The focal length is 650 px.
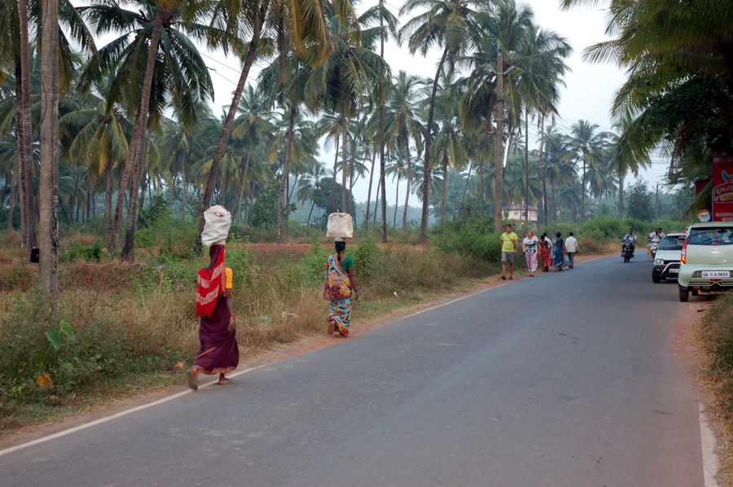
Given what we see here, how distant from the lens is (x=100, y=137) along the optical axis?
29781 mm

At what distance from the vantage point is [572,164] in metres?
79.9

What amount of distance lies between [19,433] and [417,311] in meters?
9.69

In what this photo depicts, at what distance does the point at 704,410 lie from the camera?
242 inches

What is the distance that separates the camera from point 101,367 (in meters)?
7.04

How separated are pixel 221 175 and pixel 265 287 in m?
42.8

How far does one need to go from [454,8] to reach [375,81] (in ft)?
17.0

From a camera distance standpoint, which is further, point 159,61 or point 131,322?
point 159,61

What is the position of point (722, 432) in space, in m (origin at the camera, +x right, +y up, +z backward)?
(2.96, -1.58, -5.41)

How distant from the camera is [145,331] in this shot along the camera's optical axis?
8180mm

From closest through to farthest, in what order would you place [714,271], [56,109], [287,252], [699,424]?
[699,424] < [56,109] < [714,271] < [287,252]

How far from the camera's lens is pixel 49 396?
645cm

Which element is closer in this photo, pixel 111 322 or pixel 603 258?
pixel 111 322

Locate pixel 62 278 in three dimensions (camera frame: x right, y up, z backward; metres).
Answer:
(-6.04, -0.70, -12.91)

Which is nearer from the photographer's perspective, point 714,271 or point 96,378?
point 96,378

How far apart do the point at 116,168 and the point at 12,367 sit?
43.2m

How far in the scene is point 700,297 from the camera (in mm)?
16312

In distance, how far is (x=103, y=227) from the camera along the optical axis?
4125 centimetres

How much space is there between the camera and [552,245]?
28359 mm

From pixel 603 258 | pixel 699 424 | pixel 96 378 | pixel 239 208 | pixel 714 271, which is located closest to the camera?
pixel 699 424

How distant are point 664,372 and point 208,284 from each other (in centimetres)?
545

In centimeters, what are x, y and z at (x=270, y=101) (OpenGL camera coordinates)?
(-469, 696, -3188)

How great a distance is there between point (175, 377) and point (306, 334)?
3574 millimetres
